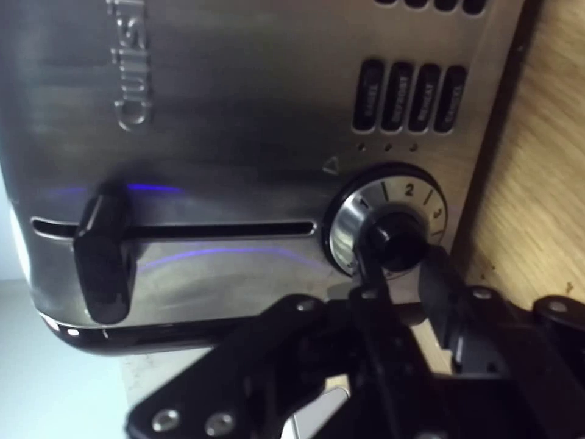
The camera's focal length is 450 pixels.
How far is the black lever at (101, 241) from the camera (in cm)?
14.4
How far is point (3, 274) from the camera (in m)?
3.17
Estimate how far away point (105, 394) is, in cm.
270.5
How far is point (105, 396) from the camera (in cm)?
269.4
